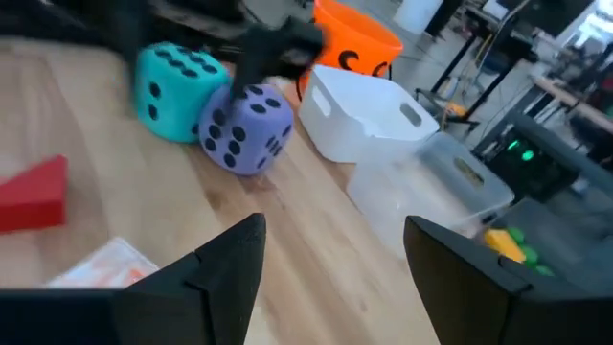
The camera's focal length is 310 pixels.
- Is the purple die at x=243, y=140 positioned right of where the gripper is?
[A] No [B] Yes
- [A]
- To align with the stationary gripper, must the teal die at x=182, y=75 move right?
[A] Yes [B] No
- [A]
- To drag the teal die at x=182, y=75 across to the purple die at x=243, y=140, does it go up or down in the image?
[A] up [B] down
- [B]
